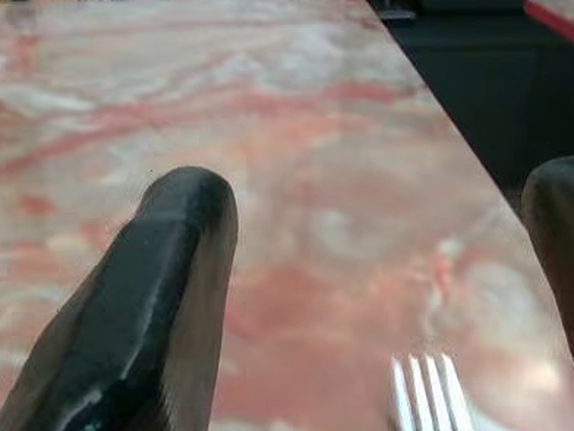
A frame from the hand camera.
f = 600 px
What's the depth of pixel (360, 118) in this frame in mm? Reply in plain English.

I'd say 443 millimetres.

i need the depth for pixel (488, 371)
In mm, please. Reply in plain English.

Depth: 233 millimetres.

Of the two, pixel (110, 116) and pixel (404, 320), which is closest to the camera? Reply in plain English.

pixel (404, 320)

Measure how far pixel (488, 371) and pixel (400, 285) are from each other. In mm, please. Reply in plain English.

Looks like 59 millimetres.

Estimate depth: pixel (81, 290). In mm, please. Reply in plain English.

Somewhere near 67 millimetres.

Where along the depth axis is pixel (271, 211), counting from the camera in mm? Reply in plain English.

It's roughly 334 millimetres from the lens.

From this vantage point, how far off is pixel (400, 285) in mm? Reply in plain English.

Depth: 278 millimetres.

